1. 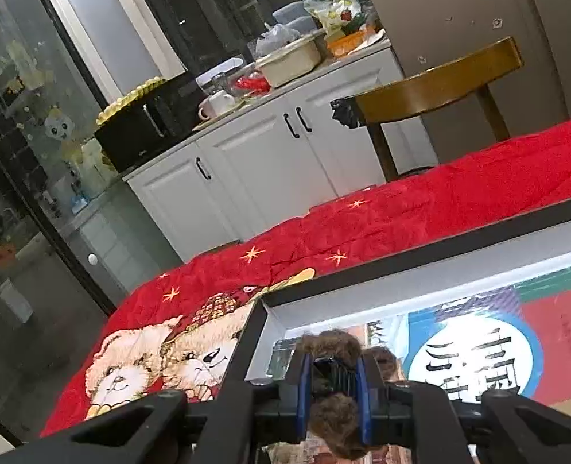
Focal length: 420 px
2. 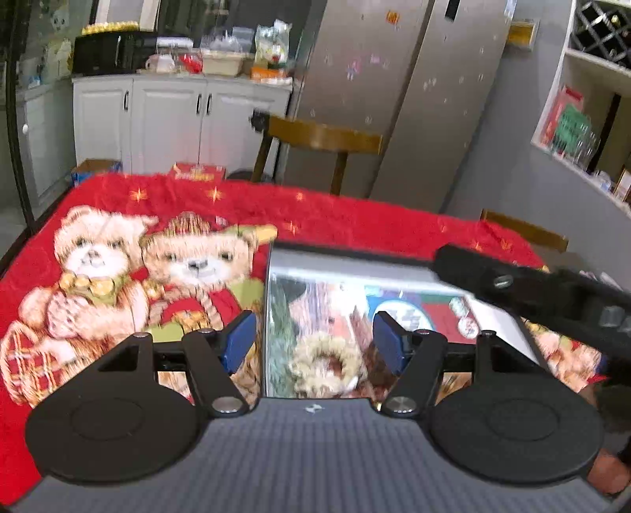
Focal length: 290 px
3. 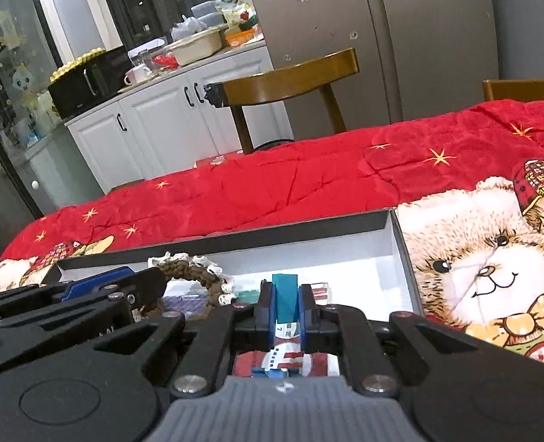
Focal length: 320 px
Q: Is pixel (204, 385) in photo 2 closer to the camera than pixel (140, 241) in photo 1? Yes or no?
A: yes
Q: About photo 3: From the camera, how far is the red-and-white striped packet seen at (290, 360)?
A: 0.17 meters
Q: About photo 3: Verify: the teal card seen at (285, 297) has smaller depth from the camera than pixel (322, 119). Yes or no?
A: yes
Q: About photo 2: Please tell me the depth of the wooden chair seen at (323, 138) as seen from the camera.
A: 0.97 meters
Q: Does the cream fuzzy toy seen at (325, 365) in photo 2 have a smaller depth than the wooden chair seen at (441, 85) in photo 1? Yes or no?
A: yes
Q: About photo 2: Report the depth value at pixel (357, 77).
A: 1.12 meters
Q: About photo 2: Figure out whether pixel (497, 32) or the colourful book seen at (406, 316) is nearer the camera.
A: the colourful book seen at (406, 316)
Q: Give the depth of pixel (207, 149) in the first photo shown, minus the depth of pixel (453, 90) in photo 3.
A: 0.79 meters
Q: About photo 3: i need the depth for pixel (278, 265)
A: 0.23 meters
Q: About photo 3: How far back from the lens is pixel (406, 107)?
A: 1.14 meters
